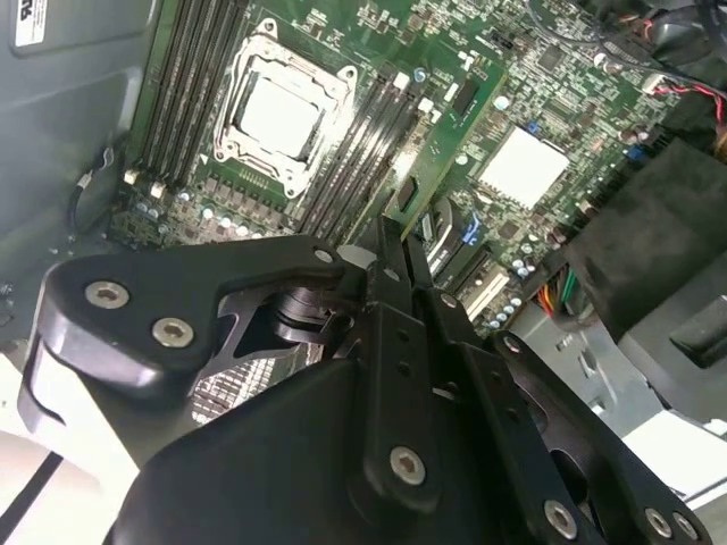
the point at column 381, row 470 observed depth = 6.3cm
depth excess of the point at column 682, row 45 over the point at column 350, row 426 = 18.2cm
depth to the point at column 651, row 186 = 26.4cm
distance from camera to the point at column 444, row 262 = 34.2cm
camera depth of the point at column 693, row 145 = 25.5cm
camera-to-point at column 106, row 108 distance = 28.0cm
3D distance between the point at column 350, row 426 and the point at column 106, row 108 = 28.9cm
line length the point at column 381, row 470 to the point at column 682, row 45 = 31.0cm
